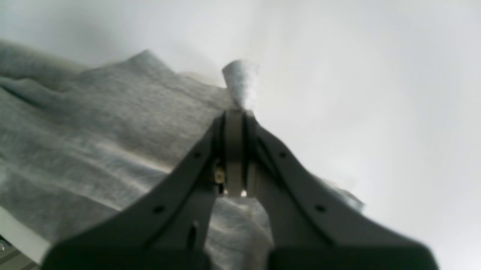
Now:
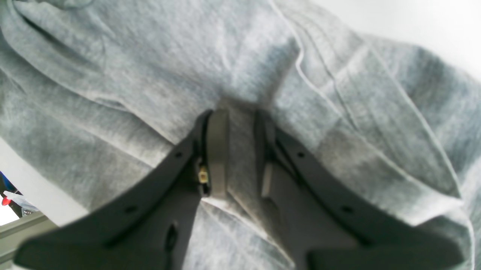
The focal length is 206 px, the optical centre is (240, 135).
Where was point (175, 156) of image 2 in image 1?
on the gripper
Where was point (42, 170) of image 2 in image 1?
[26, 224]
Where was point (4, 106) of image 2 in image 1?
out of view
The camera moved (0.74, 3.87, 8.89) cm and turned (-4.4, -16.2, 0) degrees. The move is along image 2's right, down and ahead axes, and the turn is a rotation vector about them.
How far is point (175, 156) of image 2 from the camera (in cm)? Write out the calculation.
Same point in image 1: it moves with the camera, so can't triangulate
Estimated depth: about 8.4 cm
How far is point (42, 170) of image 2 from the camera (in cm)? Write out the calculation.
Same point in image 1: (26, 224)
Lens distortion: too large to triangulate
Estimated depth: about 14.5 cm
